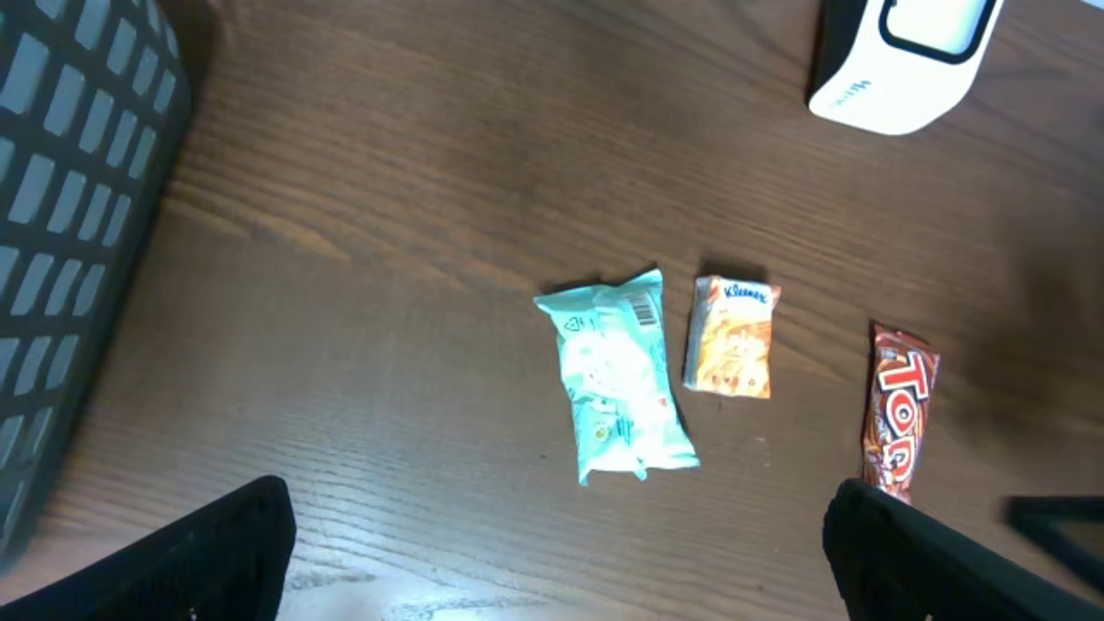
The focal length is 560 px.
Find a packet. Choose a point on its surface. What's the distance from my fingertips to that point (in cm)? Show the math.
Where the fingertips would meet: at (550, 510), depth ≈ 9.5 cm
Packet: at (727, 370), depth ≈ 34.8 cm
Forward = object depth − fingertip depth = 34.8 − 9.5 = 25.3 cm
Right of the fingertips ≈ 10.7 cm
Down from the fingertips ≈ 0.2 cm
Distance = √(forward² + right² + down²) = √(25.3² + 10.7² + 0.2²) = 27.5 cm
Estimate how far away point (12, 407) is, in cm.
24.7
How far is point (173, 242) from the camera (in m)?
0.326
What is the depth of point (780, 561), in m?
0.382
